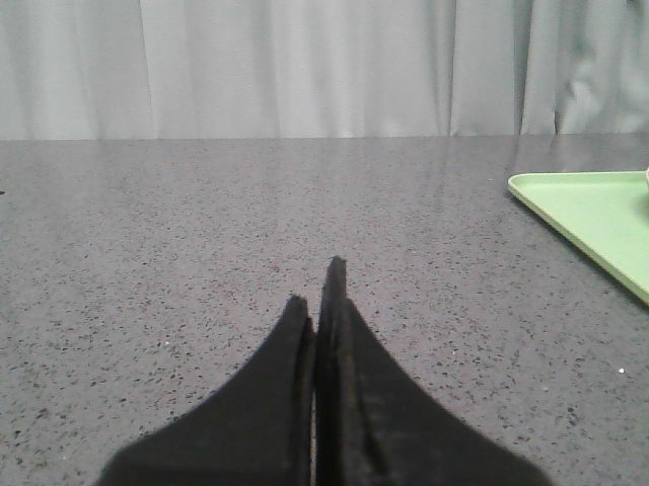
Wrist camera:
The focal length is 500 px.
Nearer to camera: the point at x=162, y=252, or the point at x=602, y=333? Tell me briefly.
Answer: I'd say the point at x=602, y=333.
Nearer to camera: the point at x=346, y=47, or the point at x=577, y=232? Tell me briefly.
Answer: I'd say the point at x=577, y=232.
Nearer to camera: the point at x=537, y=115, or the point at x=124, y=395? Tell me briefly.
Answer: I'd say the point at x=124, y=395.
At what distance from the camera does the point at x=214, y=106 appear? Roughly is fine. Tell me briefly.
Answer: That's 73 centimetres.
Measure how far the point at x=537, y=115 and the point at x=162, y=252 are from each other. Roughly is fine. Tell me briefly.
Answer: Roughly 61 centimetres.
